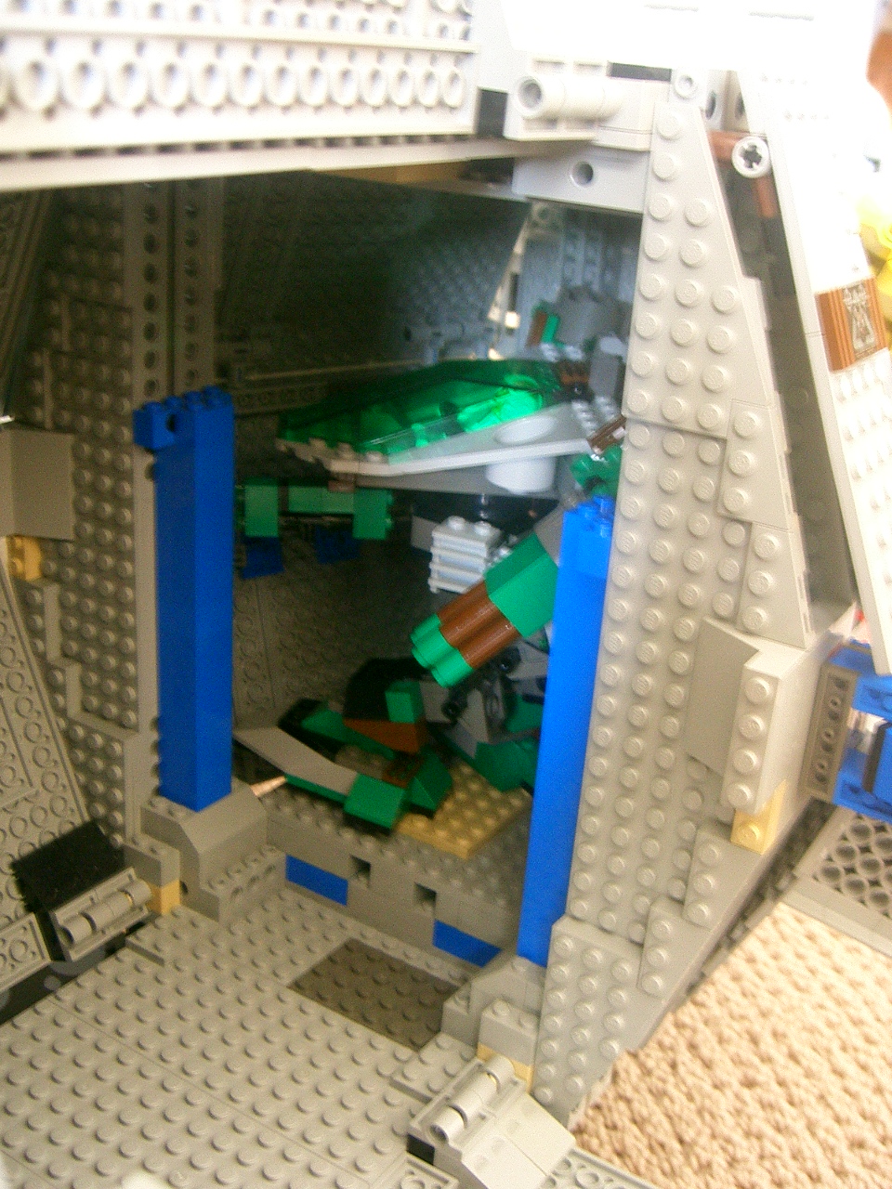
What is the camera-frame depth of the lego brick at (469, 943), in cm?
39.2
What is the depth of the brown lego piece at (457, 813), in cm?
42.6
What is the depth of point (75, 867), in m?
0.394
